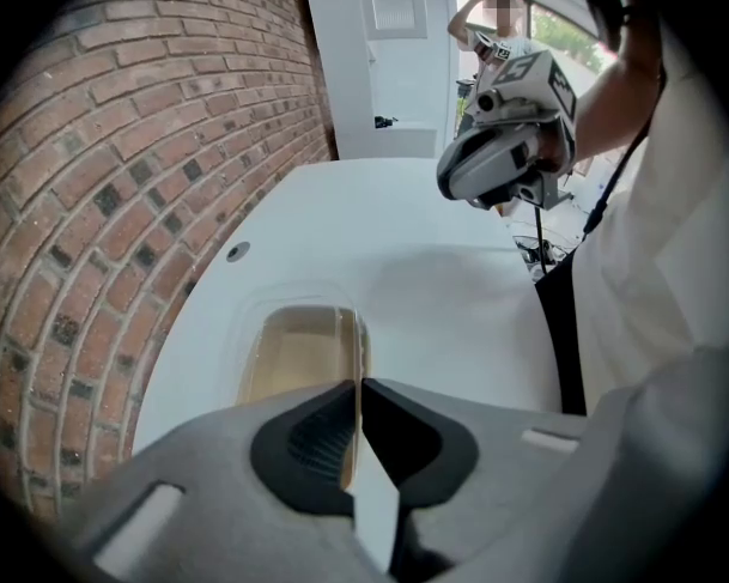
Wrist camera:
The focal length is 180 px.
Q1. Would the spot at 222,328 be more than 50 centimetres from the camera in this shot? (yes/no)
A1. no

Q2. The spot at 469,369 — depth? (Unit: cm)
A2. 17.5

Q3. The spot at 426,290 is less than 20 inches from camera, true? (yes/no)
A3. yes

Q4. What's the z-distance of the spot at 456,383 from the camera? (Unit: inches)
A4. 6.6

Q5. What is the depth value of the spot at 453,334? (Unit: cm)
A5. 19.9

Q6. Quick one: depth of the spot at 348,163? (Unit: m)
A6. 0.530

